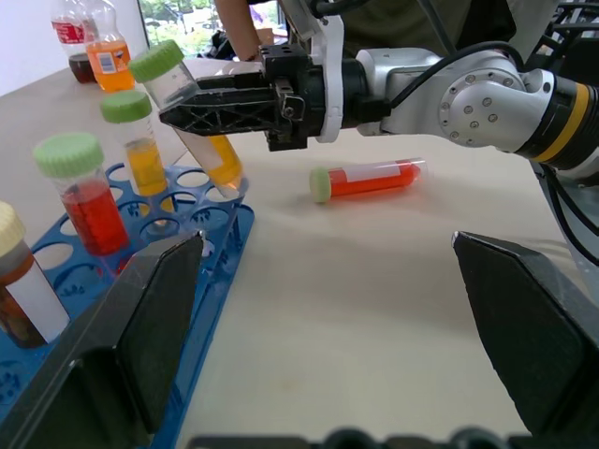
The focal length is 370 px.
**Question:** Give your best guess for how wide the orange-red tube is. Use m.
**Answer:** 0.028 m

**Question:** Using depth, how far is the green cap from the orange-red tube? Use m.
**Answer:** 0.219 m

**Question:** How long is the orange-red tube physically? Use m.
**Answer:** 0.113 m

**Question:** Quick one: the orange-red tube or the green cap, which is farther out from the camera?
**Answer:** the orange-red tube

